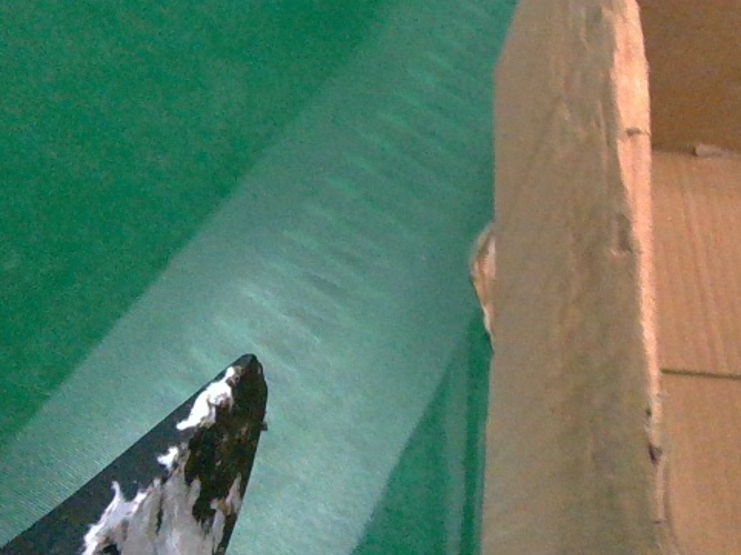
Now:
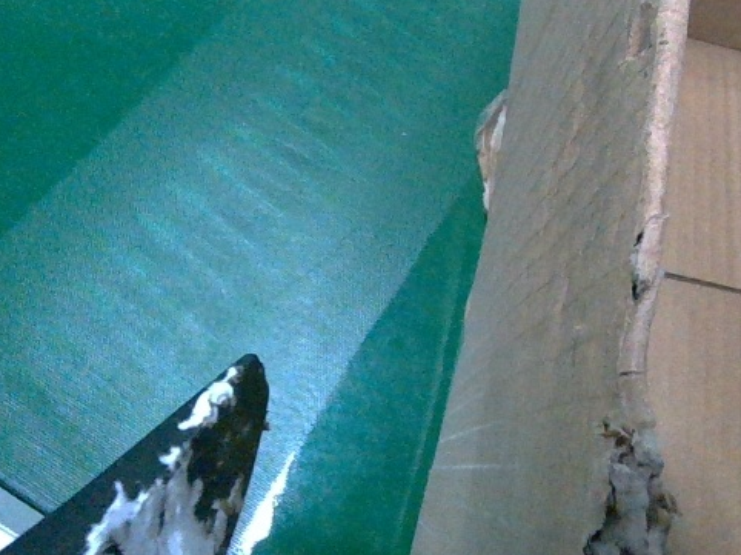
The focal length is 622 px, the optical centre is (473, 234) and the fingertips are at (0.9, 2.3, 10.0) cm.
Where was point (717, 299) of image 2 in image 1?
[706, 386]
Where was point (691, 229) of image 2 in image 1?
[673, 325]
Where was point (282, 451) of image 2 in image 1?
out of view
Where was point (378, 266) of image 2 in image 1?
[409, 381]
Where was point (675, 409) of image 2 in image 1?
[687, 496]
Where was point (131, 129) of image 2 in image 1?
[180, 271]
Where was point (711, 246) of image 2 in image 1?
[693, 338]
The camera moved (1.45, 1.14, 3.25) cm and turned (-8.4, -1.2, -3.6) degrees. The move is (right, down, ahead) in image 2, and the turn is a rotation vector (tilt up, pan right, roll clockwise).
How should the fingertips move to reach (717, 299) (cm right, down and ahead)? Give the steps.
Same point in image 1: (706, 386)
Lens distortion: too large to triangulate
Estimated depth: about 27.6 cm
Right of the camera = (x - centre x) * depth / focal length = (717 - 473) * 27.6 / 622 = 10.8 cm
Down from the camera = (y - centre y) * depth / focal length = (299 - 234) * 27.6 / 622 = 2.9 cm
Offset = (right, down, depth) - fingertips = (10.8, 2.9, 27.6) - (0.9, 2.3, 10.0) = (9.9, 0.6, 17.6) cm
Between the fingers? no
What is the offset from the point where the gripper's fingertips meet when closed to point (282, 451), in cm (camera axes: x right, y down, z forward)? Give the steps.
Same point in image 1: out of view, so can't triangulate
Estimated depth: about 24.2 cm
Right of the camera = (x - centre x) * depth / focal length = (282 - 473) * 24.2 / 622 = -7.4 cm
Down from the camera = (y - centre y) * depth / focal length = (451 - 234) * 24.2 / 622 = 8.4 cm
Offset = (right, down, depth) - fingertips = (-7.4, 8.4, 24.2) - (0.9, 2.3, 10.0) = (-8.3, 6.1, 14.2) cm
Between the fingers? no
